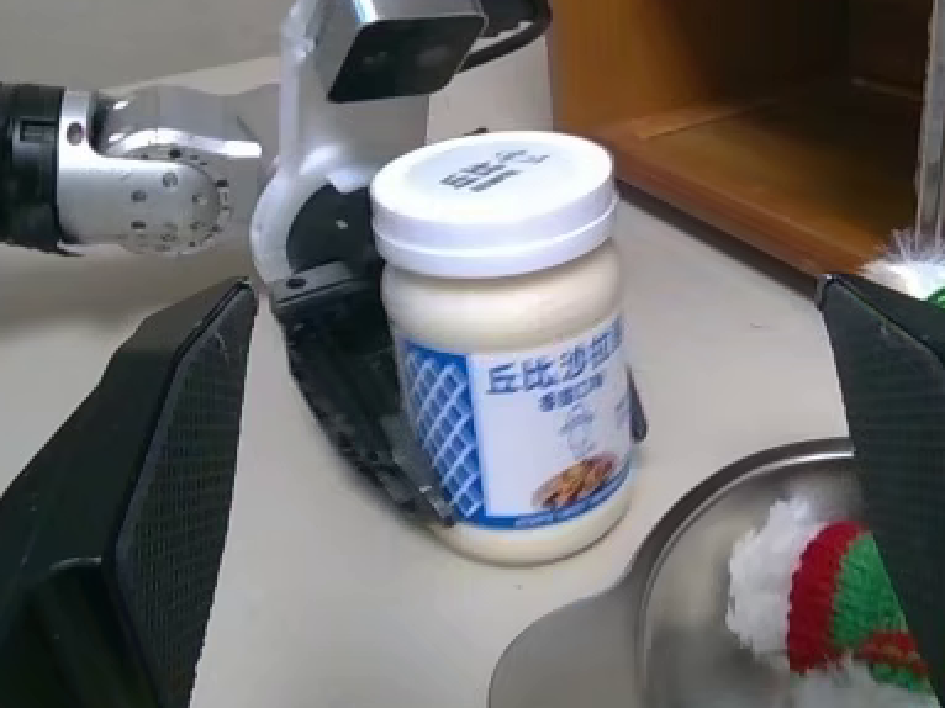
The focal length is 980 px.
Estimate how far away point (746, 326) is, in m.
0.340
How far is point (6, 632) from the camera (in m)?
0.062
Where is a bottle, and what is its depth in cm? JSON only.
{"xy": [492, 223], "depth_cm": 21.0}
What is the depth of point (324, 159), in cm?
29.7
